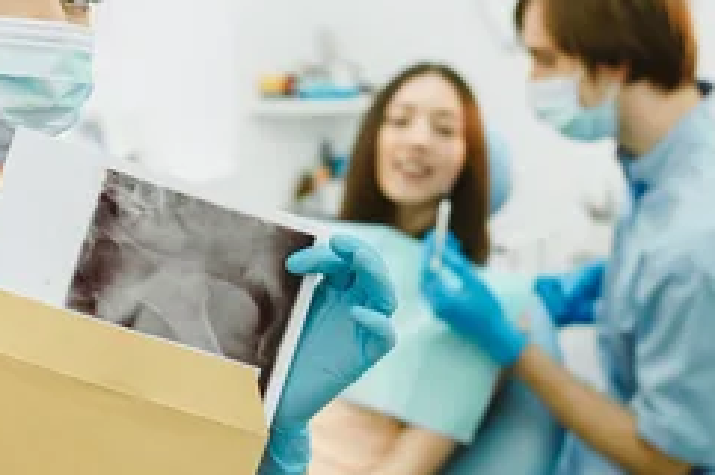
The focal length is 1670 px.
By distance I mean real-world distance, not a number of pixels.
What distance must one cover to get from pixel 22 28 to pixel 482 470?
3.97ft

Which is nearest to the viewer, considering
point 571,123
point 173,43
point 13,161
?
point 13,161

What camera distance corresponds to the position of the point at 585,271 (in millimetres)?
2579

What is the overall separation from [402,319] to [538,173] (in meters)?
1.49

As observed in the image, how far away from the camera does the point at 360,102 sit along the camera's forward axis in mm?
3587

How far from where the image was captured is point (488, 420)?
2.16 meters

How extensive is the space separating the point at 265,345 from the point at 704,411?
1.29m

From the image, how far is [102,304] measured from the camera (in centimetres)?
92

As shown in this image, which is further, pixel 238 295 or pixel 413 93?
pixel 413 93

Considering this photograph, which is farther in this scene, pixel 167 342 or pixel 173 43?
pixel 173 43

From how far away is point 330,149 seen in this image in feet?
12.2

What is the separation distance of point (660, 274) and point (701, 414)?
18 centimetres

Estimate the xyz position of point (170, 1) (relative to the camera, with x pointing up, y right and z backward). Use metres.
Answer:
(0.50, -0.40, -3.57)

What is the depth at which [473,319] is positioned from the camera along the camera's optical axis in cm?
205

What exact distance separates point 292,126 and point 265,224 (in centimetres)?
273

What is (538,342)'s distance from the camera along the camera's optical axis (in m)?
2.24

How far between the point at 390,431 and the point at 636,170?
1.65 feet

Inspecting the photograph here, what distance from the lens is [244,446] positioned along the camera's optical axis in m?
0.94

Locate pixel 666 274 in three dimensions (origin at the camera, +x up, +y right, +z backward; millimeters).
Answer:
(-47, 380, -2137)

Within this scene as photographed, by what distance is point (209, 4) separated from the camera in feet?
11.6

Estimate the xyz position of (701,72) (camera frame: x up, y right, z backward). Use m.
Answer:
(0.32, 0.66, -3.36)

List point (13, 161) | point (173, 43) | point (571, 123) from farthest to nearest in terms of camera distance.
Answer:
point (173, 43) > point (571, 123) > point (13, 161)

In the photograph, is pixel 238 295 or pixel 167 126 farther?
pixel 167 126
